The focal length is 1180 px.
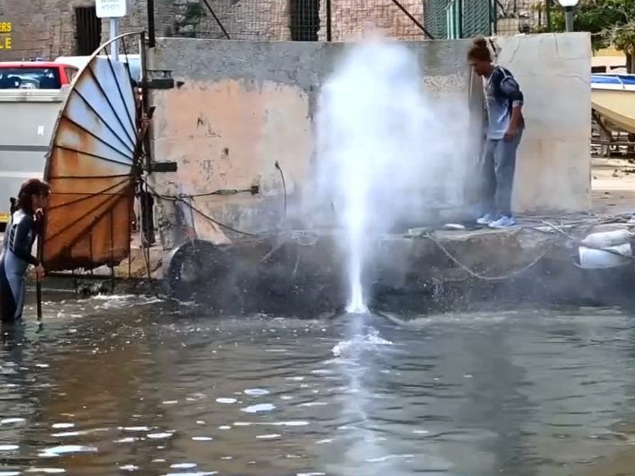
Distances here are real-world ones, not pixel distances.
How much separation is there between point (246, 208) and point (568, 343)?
162 inches

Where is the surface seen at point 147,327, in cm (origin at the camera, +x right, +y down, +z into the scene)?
(-155, 82, 1079)

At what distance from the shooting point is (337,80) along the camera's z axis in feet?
41.9

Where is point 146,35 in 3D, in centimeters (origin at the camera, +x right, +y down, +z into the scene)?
(-172, -203, 1186)

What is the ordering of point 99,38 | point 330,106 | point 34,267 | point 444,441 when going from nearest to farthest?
point 444,441, point 34,267, point 330,106, point 99,38

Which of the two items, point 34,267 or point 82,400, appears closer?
point 82,400

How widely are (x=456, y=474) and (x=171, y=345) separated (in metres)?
4.19

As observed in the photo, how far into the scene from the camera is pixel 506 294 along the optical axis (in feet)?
38.8

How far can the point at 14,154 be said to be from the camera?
539 inches

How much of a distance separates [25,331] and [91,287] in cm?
222

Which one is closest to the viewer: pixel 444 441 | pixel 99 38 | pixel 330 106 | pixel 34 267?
pixel 444 441

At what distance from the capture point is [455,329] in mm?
10486

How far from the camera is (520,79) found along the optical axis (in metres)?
12.9

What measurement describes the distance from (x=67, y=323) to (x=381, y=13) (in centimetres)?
1019

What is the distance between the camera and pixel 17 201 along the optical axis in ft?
35.2

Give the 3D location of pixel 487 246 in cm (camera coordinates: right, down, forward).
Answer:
(170, 8, 1181)

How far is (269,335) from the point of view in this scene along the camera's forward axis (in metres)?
10.4

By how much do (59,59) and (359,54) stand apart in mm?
8126

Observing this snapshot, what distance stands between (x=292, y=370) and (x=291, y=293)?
314cm

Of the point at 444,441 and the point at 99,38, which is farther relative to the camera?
the point at 99,38

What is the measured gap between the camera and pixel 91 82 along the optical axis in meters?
11.3

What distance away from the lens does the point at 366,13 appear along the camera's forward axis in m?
19.7
